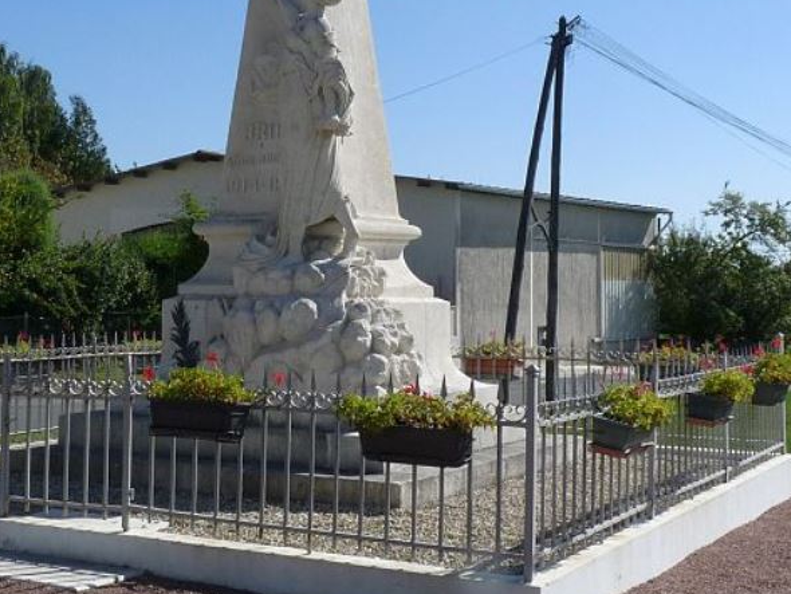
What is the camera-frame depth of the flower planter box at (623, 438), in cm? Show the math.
Edges: (590, 426), (653, 443)
Real size across the line of sight ≈ 37.1 cm
Apparent size = √((653 - 590)² + (443 - 426)²) = 65 px
Focal length ≈ 1260 px
Distance = focal length · real size / apparent size = 1260 · 37.1 / 65 = 719.2 cm
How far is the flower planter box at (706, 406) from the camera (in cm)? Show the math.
Edges: (684, 404), (733, 413)
Real size across the line of sight ≈ 36.4 cm
Apparent size = √((733 - 684)² + (413 - 404)²) = 50 px
Distance = focal length · real size / apparent size = 1260 · 36.4 / 50 = 917.3 cm
